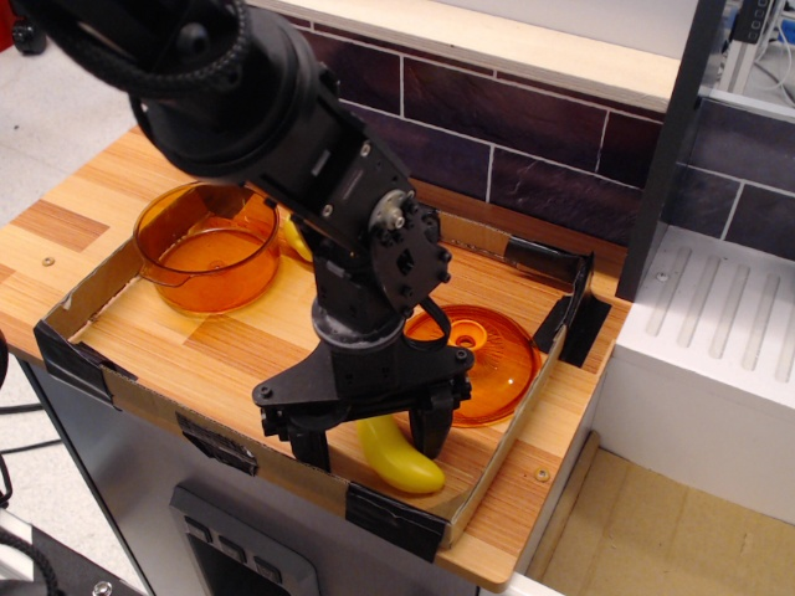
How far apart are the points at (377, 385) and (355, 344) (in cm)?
4.0
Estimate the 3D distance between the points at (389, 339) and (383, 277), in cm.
4.2
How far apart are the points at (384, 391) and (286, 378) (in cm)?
4.6
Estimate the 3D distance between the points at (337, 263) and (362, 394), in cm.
7.8
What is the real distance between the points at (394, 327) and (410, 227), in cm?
5.6
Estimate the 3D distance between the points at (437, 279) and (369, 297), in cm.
3.7
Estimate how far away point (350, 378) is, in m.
0.328
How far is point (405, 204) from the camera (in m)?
0.261
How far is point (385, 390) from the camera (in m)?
0.341
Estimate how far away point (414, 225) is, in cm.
26.8
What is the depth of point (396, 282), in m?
0.278
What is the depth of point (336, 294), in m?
0.296
